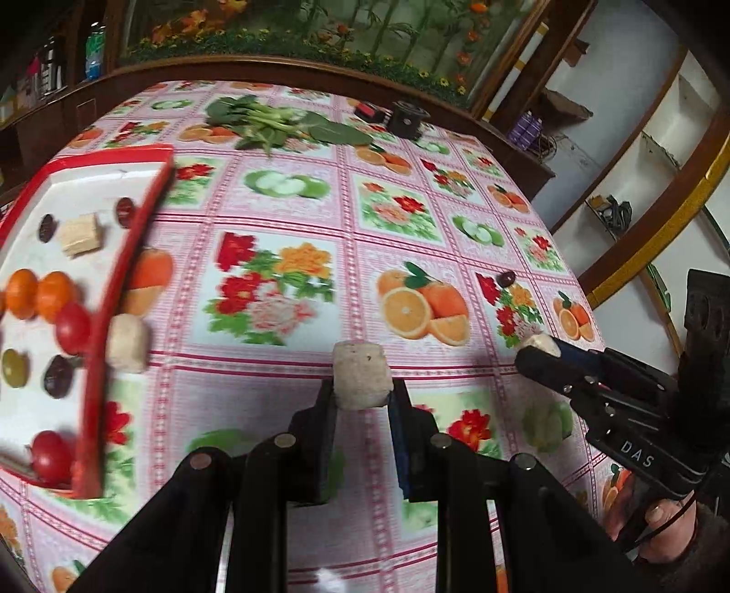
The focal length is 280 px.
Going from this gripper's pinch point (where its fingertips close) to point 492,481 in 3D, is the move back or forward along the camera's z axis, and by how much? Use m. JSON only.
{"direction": "back", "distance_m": 0.066}

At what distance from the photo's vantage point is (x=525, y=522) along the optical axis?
44 millimetres

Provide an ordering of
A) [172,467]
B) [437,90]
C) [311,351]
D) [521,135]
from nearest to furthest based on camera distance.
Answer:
[172,467]
[311,351]
[437,90]
[521,135]

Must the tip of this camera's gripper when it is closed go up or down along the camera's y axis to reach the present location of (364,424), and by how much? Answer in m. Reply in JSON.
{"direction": "down", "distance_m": 0.031}

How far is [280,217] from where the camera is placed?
223 millimetres

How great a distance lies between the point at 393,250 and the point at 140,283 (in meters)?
0.210

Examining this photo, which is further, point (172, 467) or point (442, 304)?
point (442, 304)

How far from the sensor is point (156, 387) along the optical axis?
12.5 centimetres

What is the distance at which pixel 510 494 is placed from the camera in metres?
0.058

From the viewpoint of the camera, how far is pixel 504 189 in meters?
0.439

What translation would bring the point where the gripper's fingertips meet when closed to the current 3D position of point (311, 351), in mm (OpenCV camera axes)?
(-31, -12, 42)

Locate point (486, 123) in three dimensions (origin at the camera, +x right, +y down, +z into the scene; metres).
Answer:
(0.680, -1.035, 1.153)

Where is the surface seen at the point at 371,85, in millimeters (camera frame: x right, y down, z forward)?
(44, -979, 904)

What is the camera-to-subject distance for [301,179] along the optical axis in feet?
0.857

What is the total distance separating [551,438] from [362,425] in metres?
0.186

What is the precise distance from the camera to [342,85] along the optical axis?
0.886 metres

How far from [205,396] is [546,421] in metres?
0.275

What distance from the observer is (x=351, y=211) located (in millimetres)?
257

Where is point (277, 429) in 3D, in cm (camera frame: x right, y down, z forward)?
(-4.6, 6.4, 14.0)

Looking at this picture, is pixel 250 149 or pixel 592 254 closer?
pixel 250 149

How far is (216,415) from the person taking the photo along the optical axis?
13.2 centimetres

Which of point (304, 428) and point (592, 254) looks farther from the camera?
point (592, 254)

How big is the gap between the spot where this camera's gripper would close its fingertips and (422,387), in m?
0.071

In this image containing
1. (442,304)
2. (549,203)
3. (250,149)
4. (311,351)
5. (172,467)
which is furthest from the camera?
(549,203)

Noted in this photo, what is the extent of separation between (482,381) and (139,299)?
263 mm

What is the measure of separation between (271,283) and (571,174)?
1.752 metres

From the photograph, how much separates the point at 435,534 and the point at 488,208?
41.8 centimetres
